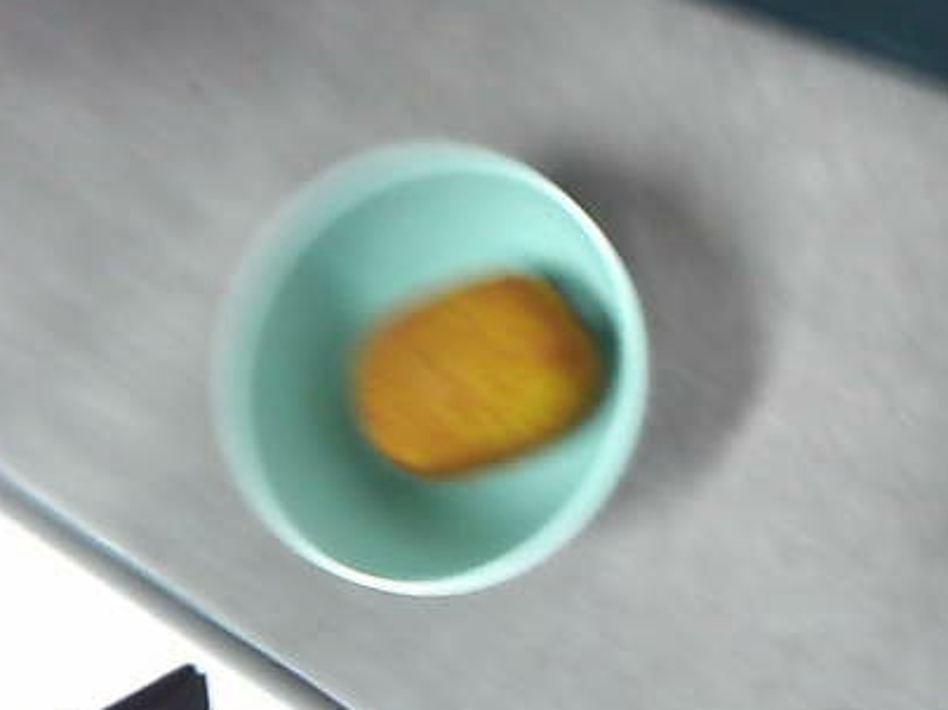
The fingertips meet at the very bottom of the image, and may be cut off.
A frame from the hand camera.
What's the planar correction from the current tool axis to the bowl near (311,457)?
8.5 centimetres left; 4.4 centimetres down.
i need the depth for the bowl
31.0 centimetres.
